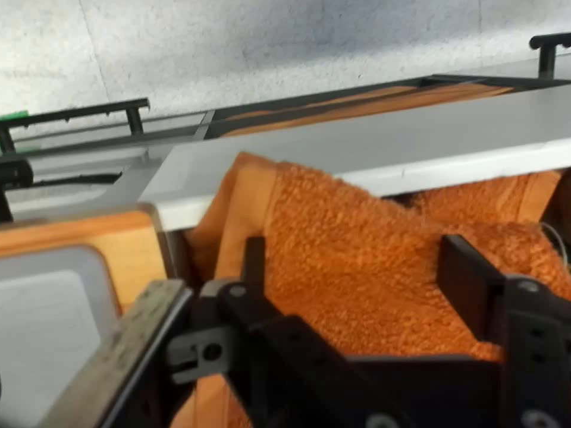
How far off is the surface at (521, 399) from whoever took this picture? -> It's about 7.1 cm away.
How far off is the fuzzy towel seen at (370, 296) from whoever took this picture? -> It's about 15.6 cm away.
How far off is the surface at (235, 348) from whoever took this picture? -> It's about 10.5 cm away.
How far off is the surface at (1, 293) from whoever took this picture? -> It's about 15.4 cm away.
